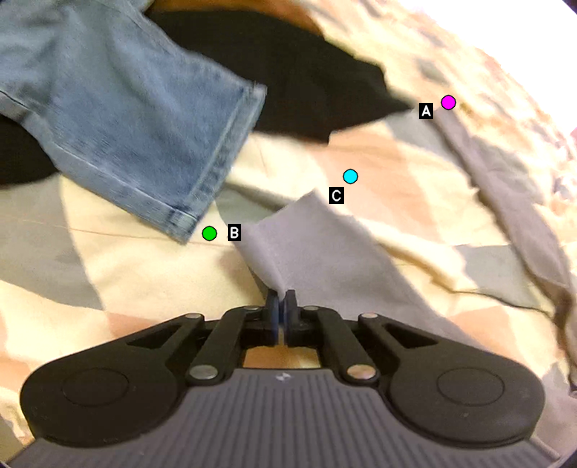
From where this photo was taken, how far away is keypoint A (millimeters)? 411 mm
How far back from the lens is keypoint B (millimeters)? 210 mm
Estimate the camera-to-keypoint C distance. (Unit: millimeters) 271 mm
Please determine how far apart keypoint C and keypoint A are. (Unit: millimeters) 348 mm
